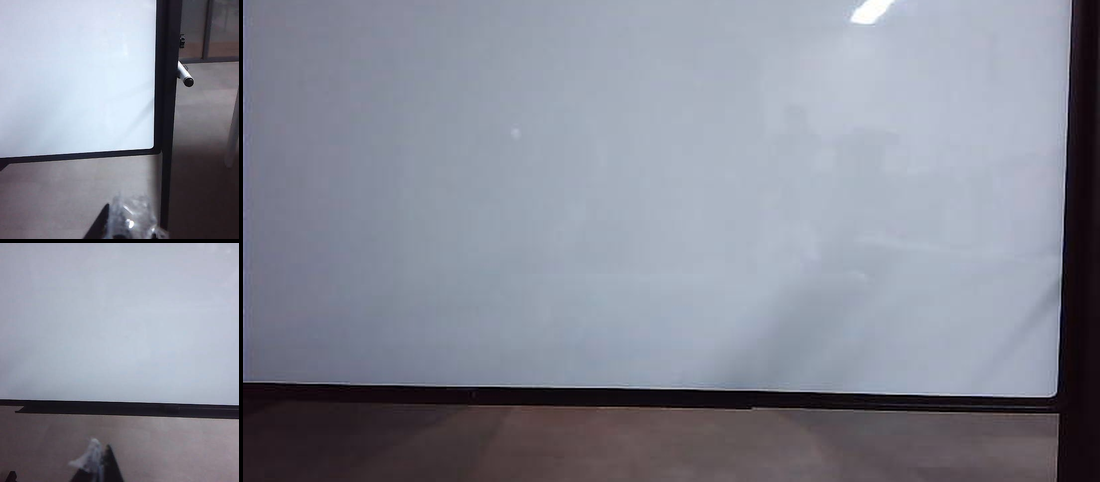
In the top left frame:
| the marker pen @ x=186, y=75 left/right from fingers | 9 cm to the right |
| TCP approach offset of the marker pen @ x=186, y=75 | 28 cm |
